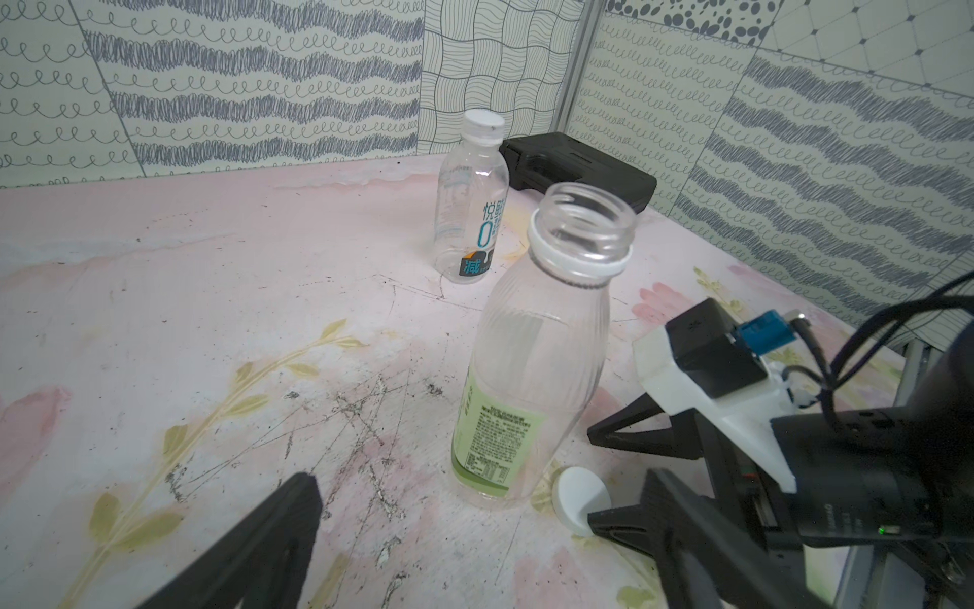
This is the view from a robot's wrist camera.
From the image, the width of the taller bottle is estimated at 5.8 cm.
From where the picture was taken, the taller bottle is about 14.6 cm away.
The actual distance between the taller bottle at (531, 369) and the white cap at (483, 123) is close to 24.0 cm.
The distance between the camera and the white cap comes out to 30.8 cm.
